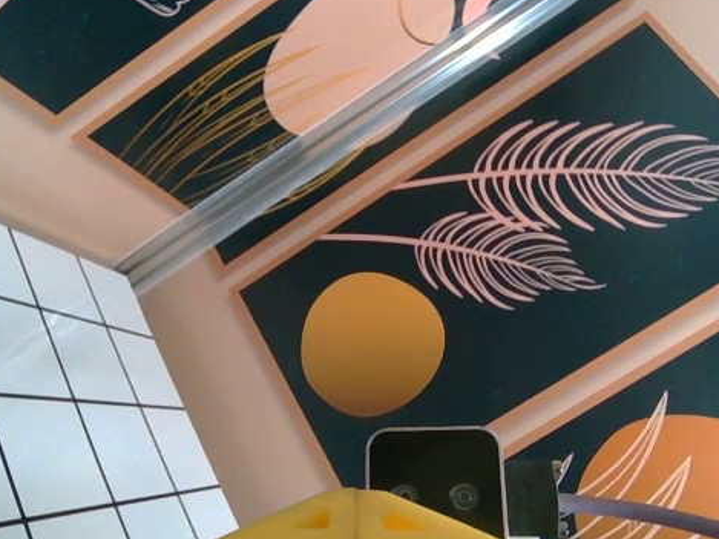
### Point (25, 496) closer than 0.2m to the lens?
no

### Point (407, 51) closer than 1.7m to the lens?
yes

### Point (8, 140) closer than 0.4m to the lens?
no

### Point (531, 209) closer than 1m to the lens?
yes

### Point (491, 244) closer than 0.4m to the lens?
no

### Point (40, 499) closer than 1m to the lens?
yes

